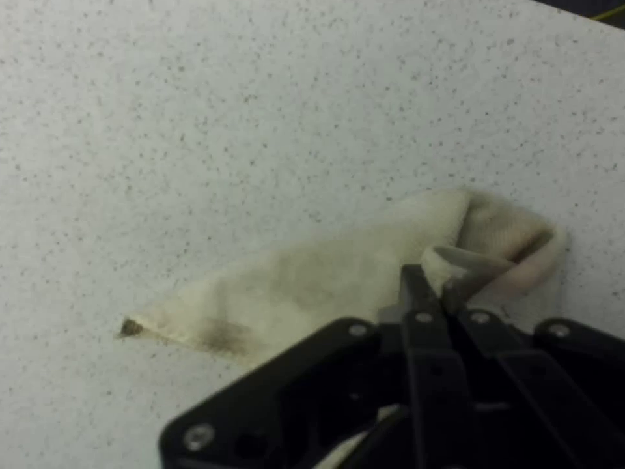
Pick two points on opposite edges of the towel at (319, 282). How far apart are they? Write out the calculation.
True size ≈ 20.8 cm
Endpoints: (143, 308), (564, 247)
Size in the image = √((564 - 143)² + (308 - 247)²) = 425 px
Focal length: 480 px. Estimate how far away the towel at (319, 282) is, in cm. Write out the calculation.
Depth = focal length · true size / size in the image = 480 · 20.8 / 425 = 23.5 cm
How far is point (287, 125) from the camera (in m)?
0.218
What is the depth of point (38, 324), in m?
0.253
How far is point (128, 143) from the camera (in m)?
0.223
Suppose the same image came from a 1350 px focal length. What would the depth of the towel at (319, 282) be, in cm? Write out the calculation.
Depth = focal length · true size / size in the image = 1350 · 20.8 / 425 = 66.1 cm
